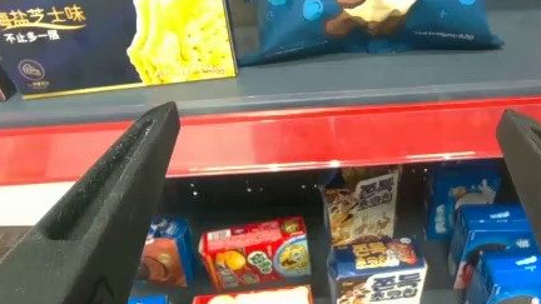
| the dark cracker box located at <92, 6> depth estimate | 27 centimeters |
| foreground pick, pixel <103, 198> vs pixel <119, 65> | pixel <103, 198> |
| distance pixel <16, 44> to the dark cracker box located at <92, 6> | 6 centimeters |
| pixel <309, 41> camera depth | 28 centimeters |
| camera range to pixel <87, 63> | 29 centimeters |
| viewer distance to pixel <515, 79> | 26 centimeters |
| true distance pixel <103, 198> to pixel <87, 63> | 22 centimeters |
